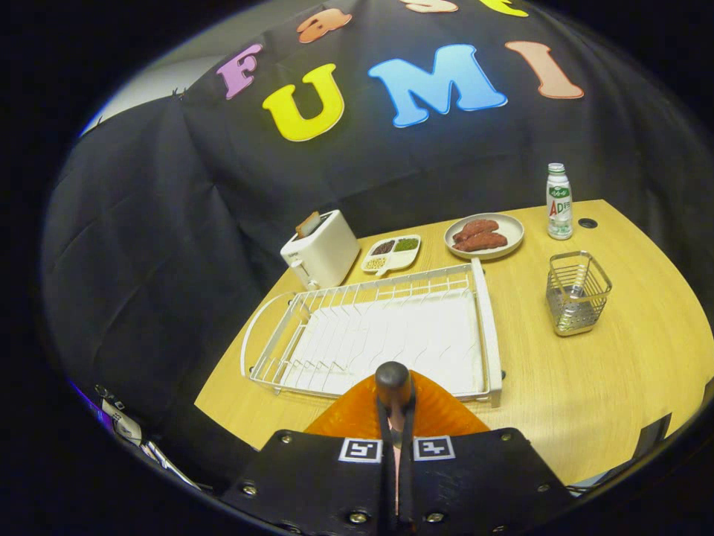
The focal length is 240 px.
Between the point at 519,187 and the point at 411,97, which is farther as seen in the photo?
the point at 519,187

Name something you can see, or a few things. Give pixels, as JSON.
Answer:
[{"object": "light wooden desk", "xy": [607, 371]}]

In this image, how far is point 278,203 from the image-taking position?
0.87 metres

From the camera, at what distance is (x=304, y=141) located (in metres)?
0.69

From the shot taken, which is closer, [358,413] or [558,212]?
[358,413]

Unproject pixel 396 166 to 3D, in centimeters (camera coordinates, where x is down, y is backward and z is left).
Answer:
(-34.7, -66.0, -10.6)

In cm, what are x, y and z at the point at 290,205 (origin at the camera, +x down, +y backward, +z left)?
(-26.2, -85.8, 25.3)

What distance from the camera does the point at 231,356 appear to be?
1.875ft

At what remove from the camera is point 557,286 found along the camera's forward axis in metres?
0.24

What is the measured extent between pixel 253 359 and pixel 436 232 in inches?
24.49

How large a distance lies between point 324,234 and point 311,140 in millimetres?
393

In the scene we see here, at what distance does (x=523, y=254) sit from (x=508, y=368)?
29.7 centimetres

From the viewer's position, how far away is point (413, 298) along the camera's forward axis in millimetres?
445

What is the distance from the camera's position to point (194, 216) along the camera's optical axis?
848mm

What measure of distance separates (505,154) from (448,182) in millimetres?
200

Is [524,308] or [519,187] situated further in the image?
[519,187]

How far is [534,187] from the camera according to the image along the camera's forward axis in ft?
1.79

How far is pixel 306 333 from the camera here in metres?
0.51
